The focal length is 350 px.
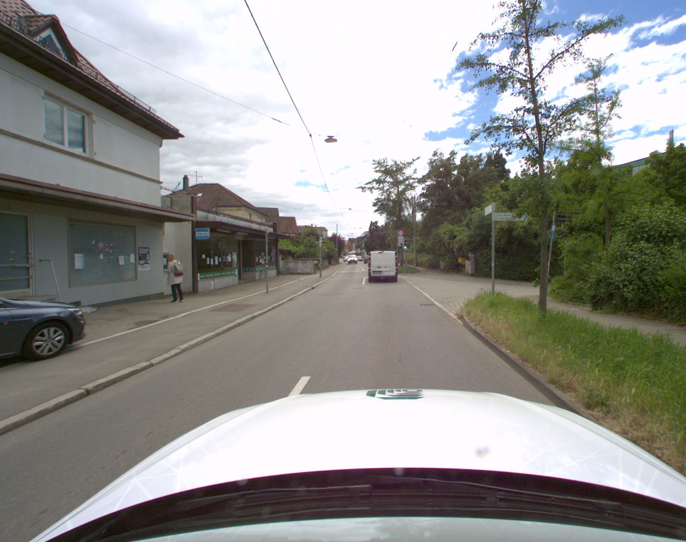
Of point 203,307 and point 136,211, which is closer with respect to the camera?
point 136,211

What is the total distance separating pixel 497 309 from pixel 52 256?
37.6ft

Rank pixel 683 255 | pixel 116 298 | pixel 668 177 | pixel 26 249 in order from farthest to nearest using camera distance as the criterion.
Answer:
pixel 668 177 > pixel 116 298 > pixel 26 249 > pixel 683 255

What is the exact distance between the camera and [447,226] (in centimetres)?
3001

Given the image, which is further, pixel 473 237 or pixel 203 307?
pixel 473 237

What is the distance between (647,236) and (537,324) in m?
5.70

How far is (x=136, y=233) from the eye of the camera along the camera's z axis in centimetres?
1338

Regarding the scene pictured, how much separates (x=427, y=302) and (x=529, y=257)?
13.8 metres

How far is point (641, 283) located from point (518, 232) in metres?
14.9

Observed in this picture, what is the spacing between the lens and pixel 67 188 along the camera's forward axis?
10.7 metres

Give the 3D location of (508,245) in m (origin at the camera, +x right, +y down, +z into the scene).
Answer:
(11.60, -1.73, 22.62)

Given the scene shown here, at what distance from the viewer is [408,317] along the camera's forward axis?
8.90 meters

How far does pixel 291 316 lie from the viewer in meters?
10.6

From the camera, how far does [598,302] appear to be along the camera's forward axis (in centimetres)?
935

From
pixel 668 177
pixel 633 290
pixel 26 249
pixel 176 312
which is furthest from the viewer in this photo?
pixel 668 177

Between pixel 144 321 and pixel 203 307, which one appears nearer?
pixel 144 321

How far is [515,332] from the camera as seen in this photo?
543cm

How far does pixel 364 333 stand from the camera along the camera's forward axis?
284 inches

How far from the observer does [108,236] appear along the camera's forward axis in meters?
12.2

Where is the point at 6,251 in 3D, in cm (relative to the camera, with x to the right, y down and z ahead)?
(-780, -49, 934)

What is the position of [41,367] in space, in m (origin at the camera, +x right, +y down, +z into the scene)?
(-4.63, 1.48, 6.18)

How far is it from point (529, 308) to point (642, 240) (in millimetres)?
4011

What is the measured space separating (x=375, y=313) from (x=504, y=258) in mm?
17133
